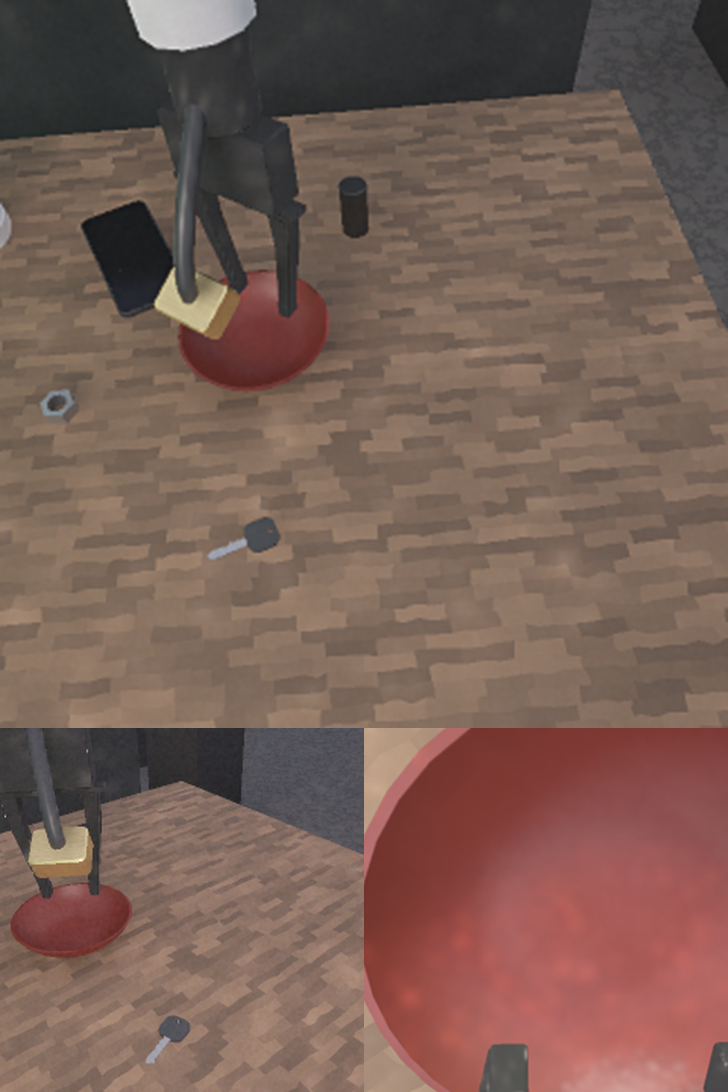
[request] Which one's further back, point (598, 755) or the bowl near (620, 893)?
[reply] bowl near (620, 893)
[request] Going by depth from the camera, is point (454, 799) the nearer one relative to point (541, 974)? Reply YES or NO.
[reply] YES.
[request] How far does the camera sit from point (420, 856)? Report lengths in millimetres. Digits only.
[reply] 112
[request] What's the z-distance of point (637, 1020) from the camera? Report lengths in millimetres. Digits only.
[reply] 147
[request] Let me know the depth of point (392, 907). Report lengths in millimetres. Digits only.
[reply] 112
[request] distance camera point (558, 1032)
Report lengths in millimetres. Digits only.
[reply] 147
